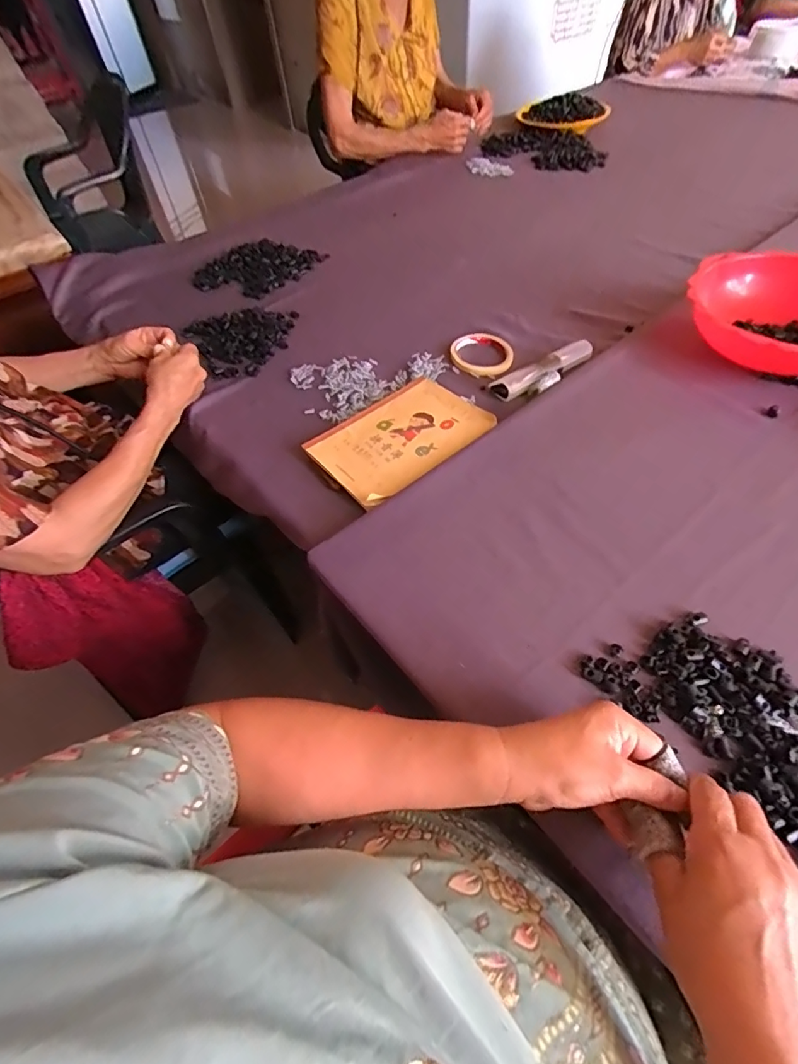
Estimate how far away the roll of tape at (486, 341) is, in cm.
73.2
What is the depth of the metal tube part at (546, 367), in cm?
67.6
